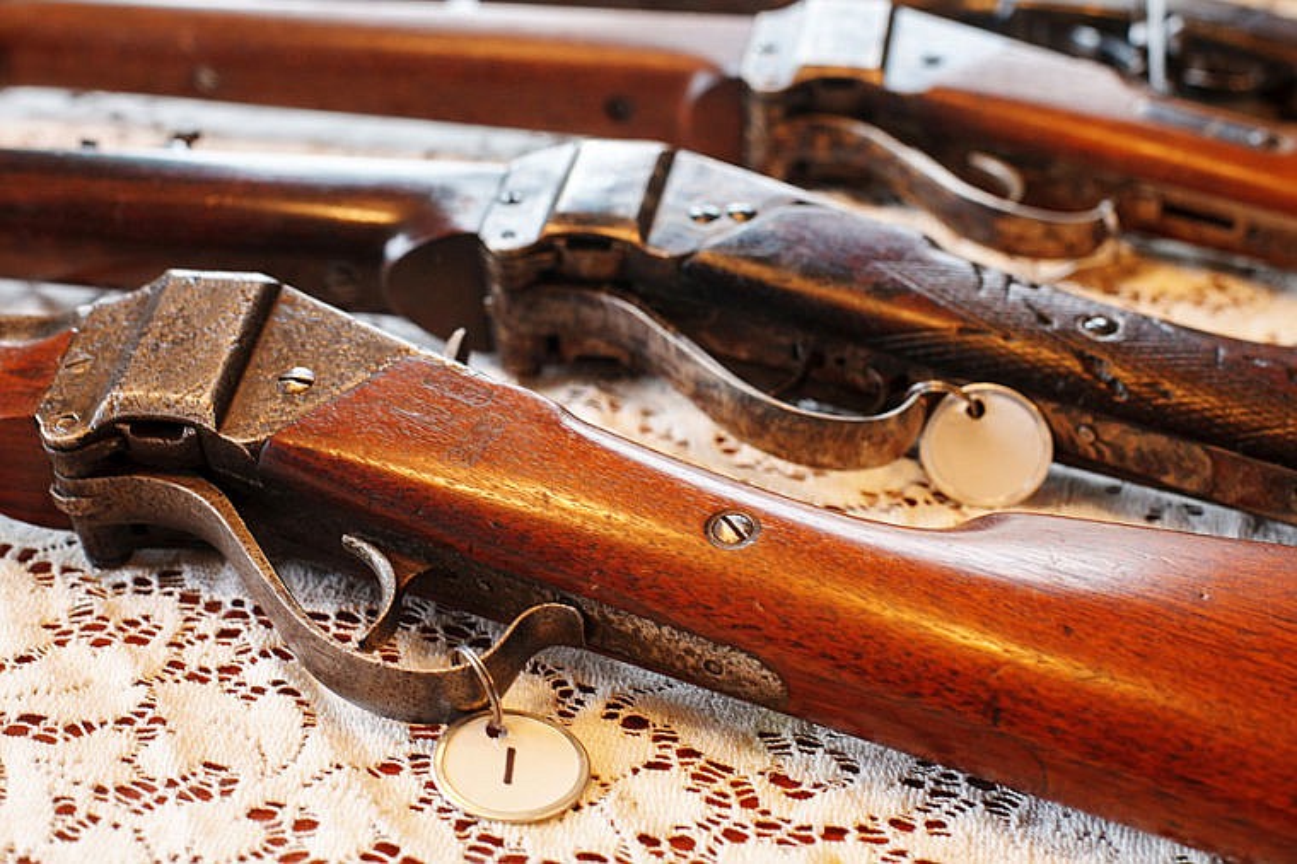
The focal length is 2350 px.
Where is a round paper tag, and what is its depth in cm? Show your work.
Position in the image: (511, 767)
Edge pixels: (432, 762), (589, 772)
Size in pixels = √((589 − 432)² + (772 − 762)²) = 157 px
True size ≈ 3.2 cm
Depth = focal length × true size / size in pixels = 2350 × 3.2 / 157 = 47.9 cm
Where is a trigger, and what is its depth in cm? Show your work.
Position in the image: (386, 586)
Edge pixels: (378, 547), (386, 641)
Size in pixels = √((386 − 378)² + (641 − 547)²) = 94 px
True size ≈ 1.9 cm
Depth = focal length × true size / size in pixels = 2350 × 1.9 / 94 = 47.5 cm
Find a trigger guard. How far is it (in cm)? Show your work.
Position in the image: (296, 622)
Edge pixels: (60, 478), (500, 688)
Size in pixels = √((500 − 60)² + (688 − 478)²) = 488 px
True size ≈ 9.9 cm
Depth = focal length × true size / size in pixels = 2350 × 9.9 / 488 = 47.7 cm
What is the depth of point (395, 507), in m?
0.48
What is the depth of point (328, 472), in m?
0.48
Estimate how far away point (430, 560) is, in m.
0.48
